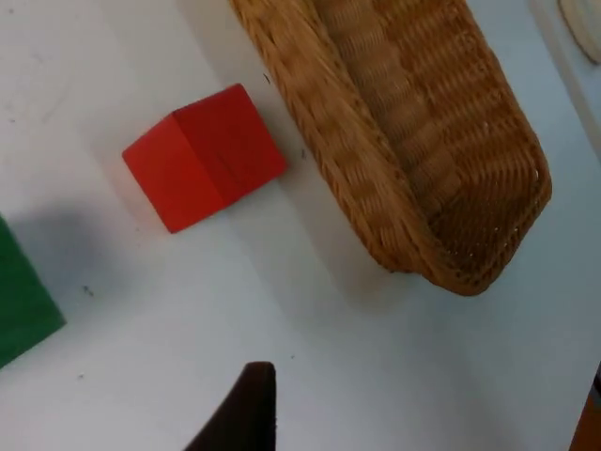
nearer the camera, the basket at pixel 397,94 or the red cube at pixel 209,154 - the red cube
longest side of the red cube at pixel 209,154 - 3 inches
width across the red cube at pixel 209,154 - 2 inches
